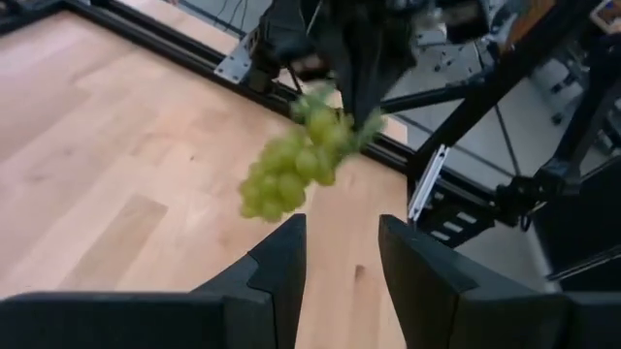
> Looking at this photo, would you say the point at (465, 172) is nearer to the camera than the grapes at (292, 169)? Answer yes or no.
no
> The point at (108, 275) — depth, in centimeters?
34.3 centimeters
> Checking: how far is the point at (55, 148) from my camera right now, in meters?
0.403 meters
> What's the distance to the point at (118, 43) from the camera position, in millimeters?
563 millimeters
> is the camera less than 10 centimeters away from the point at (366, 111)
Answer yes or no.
no
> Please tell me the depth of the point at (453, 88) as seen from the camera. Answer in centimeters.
52.4 centimeters
